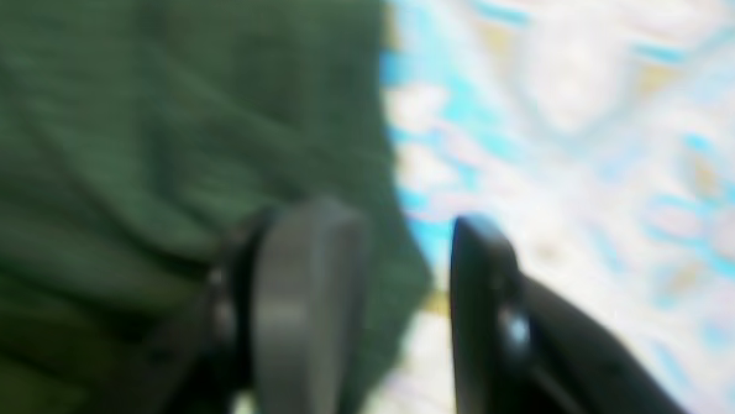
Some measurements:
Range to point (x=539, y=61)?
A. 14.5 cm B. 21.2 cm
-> B.
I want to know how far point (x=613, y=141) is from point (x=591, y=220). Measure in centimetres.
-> 2.5 cm.
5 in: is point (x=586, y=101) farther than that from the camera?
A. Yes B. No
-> A.
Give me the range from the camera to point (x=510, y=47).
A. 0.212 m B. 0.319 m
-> A.
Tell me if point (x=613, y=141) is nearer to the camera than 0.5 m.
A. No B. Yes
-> B.
